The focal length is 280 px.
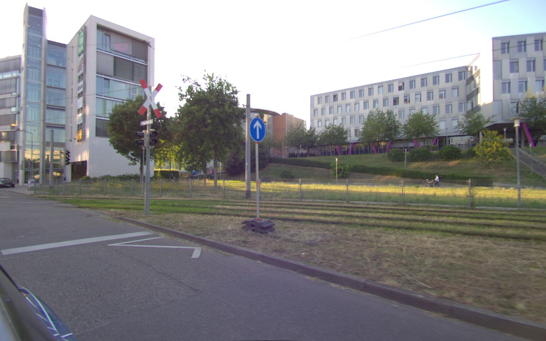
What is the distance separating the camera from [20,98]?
162ft

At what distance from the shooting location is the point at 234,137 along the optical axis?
80.6 feet

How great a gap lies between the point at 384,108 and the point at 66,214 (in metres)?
80.7

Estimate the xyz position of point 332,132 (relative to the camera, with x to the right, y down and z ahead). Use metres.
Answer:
(16.24, -9.17, 71.88)

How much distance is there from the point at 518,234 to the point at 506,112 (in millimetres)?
62053

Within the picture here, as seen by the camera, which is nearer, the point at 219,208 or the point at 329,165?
the point at 219,208

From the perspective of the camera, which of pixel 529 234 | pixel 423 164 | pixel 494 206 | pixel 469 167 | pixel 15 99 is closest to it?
pixel 529 234

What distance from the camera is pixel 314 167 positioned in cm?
6271

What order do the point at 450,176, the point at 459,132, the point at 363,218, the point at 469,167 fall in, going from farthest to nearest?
the point at 459,132
the point at 469,167
the point at 450,176
the point at 363,218

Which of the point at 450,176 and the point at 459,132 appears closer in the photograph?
the point at 450,176

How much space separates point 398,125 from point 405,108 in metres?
15.8

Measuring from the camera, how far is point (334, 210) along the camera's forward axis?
11315mm

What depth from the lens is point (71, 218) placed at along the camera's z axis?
10.1m

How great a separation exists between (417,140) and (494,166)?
17.7m

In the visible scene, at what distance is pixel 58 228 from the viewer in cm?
802

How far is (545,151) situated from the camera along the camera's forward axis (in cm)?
4417

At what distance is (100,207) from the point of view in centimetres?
1366

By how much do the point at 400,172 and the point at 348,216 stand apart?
141 ft

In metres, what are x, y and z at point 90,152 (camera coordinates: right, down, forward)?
(-26.09, -2.47, 41.44)

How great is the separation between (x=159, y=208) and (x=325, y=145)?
65.5 metres

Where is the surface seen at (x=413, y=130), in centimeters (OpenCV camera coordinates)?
(3025, -786, 5943)

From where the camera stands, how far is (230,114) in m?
24.0

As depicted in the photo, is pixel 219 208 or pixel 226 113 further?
pixel 226 113
